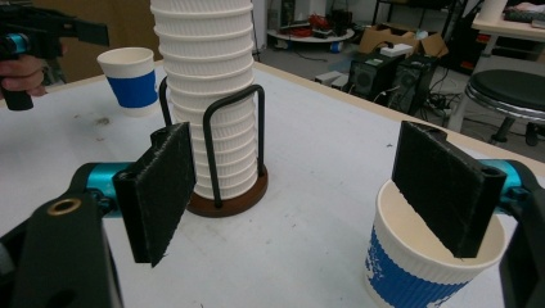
In the image, to move the cup located at x=127, y=66 to the round brown wooden holder located at x=201, y=207, is the direction down or up?
down
what sideways direction should the cup located at x=127, y=66 move in to be centred in the image horizontally?
right
